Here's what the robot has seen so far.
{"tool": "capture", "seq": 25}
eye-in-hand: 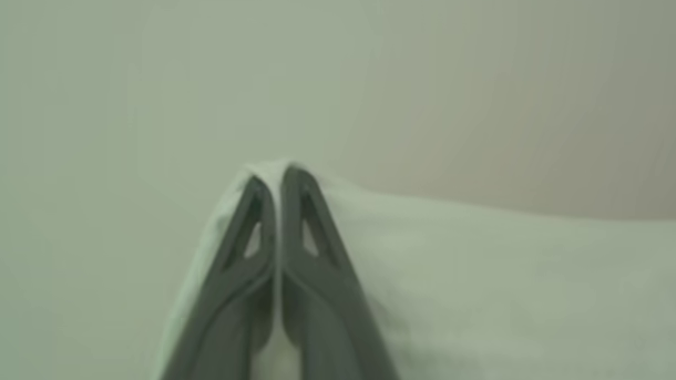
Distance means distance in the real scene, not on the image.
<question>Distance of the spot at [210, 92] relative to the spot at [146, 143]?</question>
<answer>roughly 4.5 cm</answer>
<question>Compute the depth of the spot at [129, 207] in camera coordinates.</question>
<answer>roughly 28.7 cm</answer>
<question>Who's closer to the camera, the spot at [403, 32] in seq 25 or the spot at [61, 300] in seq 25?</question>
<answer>the spot at [61, 300] in seq 25</answer>
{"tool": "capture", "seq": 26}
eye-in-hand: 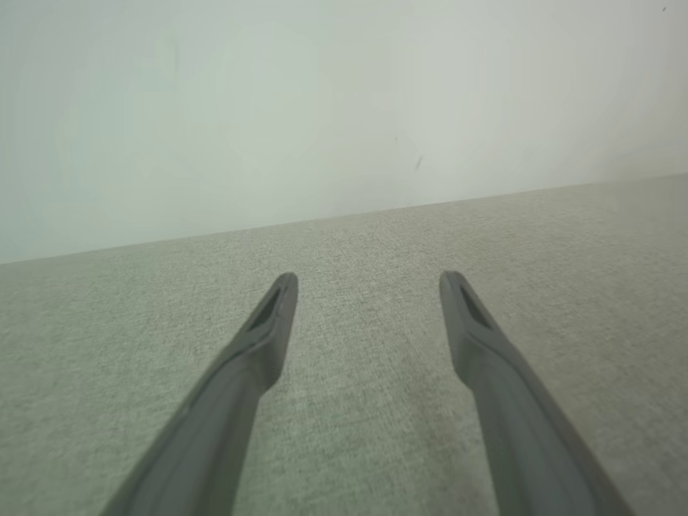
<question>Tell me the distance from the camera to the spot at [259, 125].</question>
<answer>roughly 41.2 cm</answer>
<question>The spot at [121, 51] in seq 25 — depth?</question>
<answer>roughly 27.5 cm</answer>
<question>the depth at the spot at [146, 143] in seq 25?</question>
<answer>roughly 28.8 cm</answer>
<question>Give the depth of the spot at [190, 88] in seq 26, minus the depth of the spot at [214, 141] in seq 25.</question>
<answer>7.3 cm</answer>
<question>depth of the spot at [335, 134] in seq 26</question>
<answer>roughly 43.9 cm</answer>
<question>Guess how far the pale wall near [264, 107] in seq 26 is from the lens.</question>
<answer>roughly 40.5 cm</answer>
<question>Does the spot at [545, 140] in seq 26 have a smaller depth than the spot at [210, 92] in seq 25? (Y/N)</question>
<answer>N</answer>
